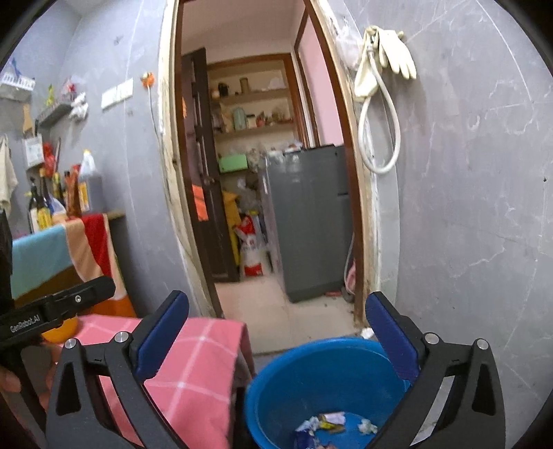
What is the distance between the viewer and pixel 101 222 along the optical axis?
48.9 centimetres

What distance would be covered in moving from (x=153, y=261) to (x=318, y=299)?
886 millimetres

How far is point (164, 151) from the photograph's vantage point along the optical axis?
2.032 feet

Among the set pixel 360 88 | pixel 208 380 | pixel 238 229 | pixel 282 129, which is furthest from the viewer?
pixel 282 129

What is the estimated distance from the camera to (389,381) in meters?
0.244

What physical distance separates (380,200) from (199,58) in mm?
1639

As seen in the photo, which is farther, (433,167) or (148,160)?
(148,160)

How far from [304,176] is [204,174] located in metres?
0.746

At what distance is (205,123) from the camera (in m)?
1.314

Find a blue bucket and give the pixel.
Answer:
[293, 373]

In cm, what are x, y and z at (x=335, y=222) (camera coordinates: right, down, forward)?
(31.8, -3.8, 108.0)

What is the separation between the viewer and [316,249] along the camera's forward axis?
43.17 inches

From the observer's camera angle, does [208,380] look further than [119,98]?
No

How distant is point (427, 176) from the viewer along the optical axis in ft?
1.655

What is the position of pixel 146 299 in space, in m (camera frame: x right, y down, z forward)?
(-0.518, 0.281, 0.710)

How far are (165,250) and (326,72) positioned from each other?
1358 millimetres

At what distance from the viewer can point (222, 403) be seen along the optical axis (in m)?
0.178

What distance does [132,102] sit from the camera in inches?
21.69
